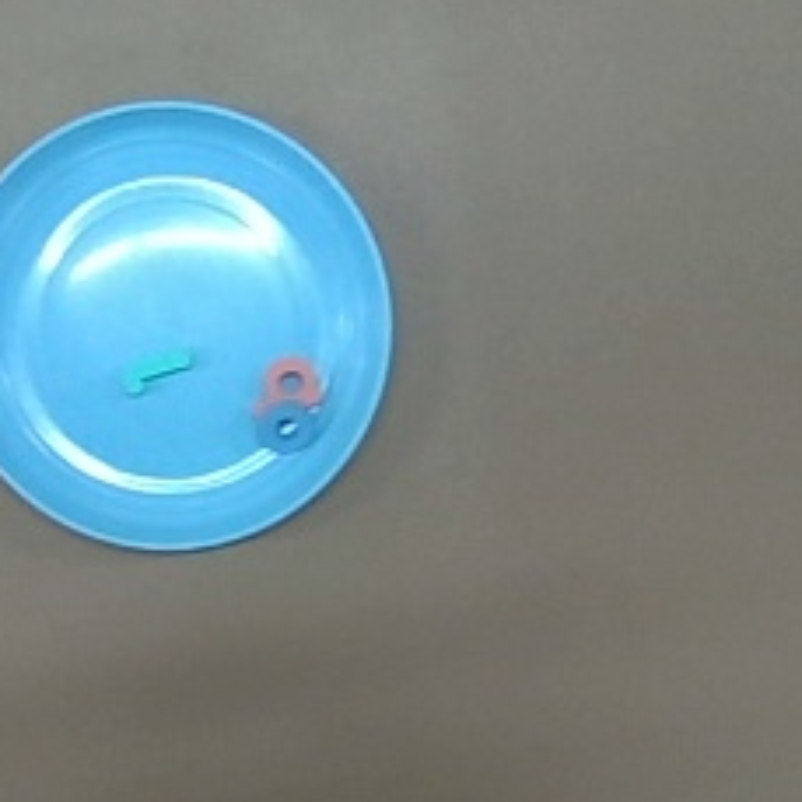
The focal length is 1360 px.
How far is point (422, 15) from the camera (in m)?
0.616
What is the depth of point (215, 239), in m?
0.616
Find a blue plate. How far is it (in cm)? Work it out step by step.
Position in the image: (166, 288)
Edge pixels: (168, 103), (168, 548)
Span in the image = 548 - 103 = 445 px
True span ≈ 19.7 cm
Depth = focal length × true span / span in the image = 1360 × 19.7 / 445 = 60.2 cm
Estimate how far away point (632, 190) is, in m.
0.626
